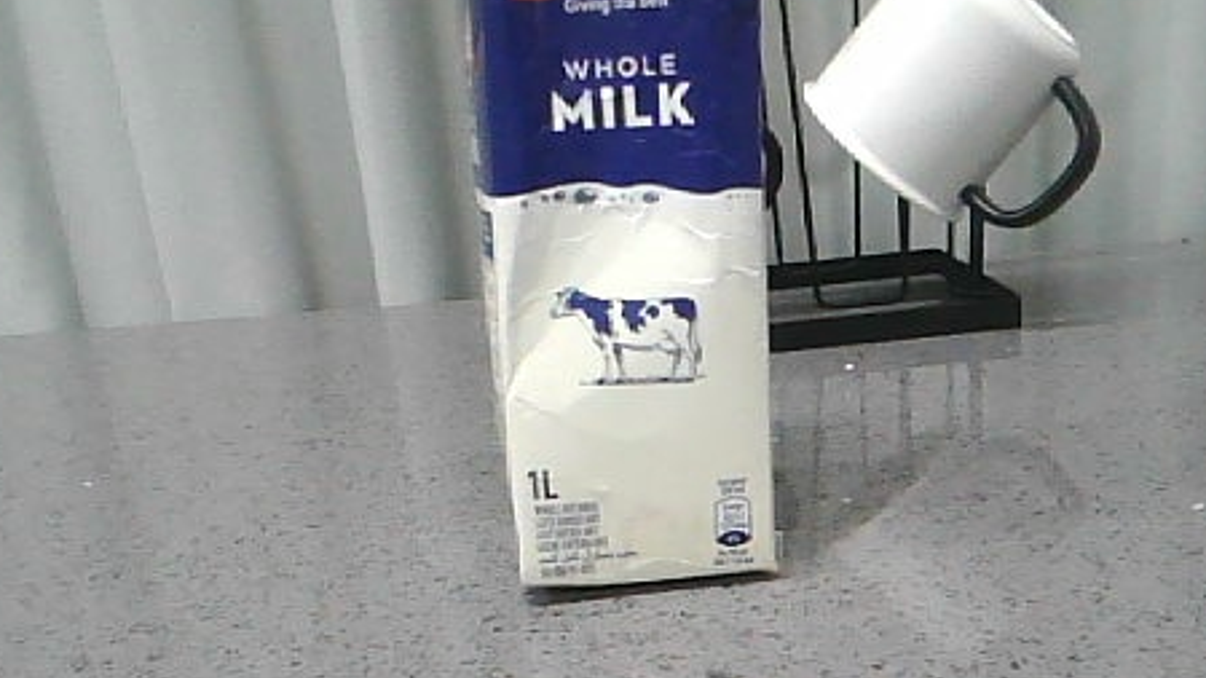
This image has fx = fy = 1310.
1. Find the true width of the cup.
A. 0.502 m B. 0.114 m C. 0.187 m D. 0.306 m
B
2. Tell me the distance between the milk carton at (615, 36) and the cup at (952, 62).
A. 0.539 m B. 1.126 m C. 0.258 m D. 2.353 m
C
